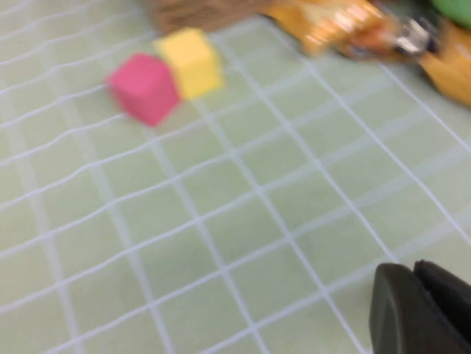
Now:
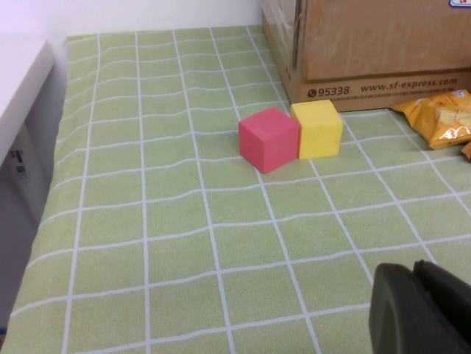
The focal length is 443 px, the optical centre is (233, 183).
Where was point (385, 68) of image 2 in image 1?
out of view
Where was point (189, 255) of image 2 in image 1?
[97, 241]
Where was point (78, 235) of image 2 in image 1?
out of view
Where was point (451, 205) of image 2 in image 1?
[337, 113]
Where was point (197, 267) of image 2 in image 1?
[108, 251]
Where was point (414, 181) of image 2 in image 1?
[300, 96]
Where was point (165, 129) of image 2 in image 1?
[32, 100]
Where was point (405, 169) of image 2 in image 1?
[290, 85]
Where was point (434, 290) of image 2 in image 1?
on the gripper
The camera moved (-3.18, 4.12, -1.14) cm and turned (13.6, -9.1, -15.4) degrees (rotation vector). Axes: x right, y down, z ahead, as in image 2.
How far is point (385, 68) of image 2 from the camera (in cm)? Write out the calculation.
In image 1: out of view, so can't triangulate
Depth by eye ≈ 41.7 cm
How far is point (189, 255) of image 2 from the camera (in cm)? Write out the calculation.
In image 1: (97, 241)
Lens distortion: small
Corrected for the turn = (97, 241) rotated by (-13.6, 9.1, 15.4) degrees = (141, 317)
Shift in y = 317 - 255 = 62 px
Pixels from centre = 317 - 183 = 134 px
Depth = (focal length × move down - pixels from centre × move ahead) / shift = (443 × 4.12 - 134 × (-1.14)) / 62 = (1825.16 - (-152.76)) / 62 = 1977.92 / 62 = 31.9 cm
